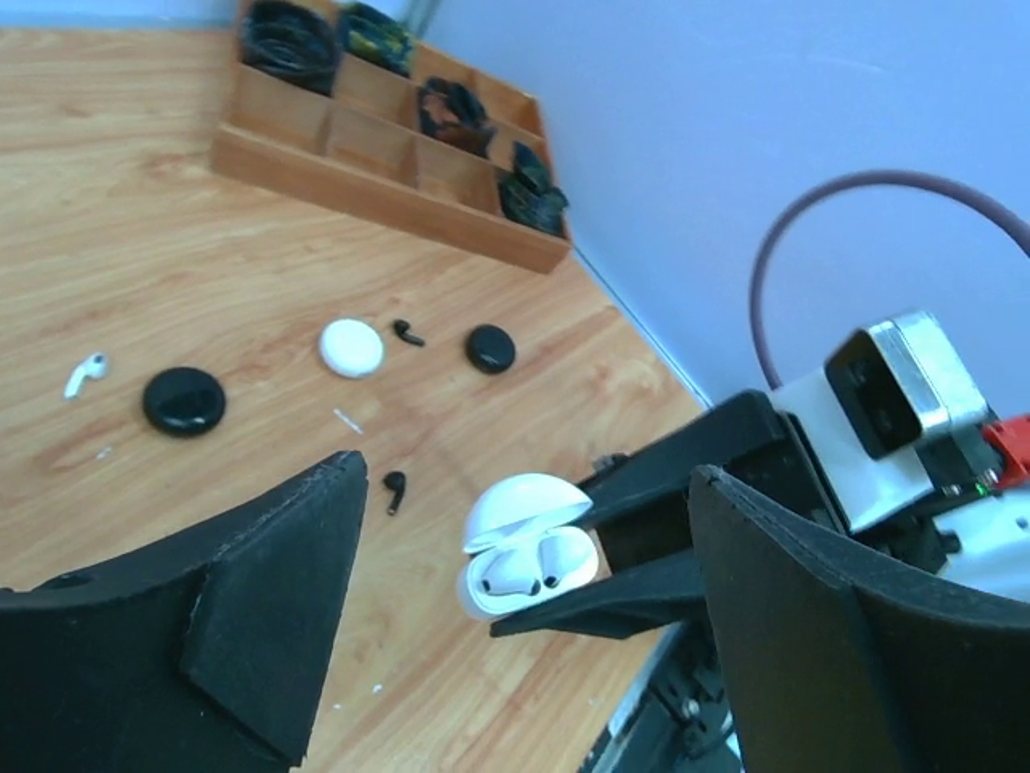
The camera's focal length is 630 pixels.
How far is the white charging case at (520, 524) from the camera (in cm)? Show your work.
Actual span ≈ 4.2 cm
Endpoints: (515, 476), (531, 606)
Span in the image = √((531 - 515)² + (606 - 476)²) = 131 px
Distance from the camera = focal length · actual span / span in the image = 630 · 4.2 / 131 = 20.2 cm
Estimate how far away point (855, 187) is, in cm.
63.2
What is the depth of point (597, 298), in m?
0.73
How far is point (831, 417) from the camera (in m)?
0.24
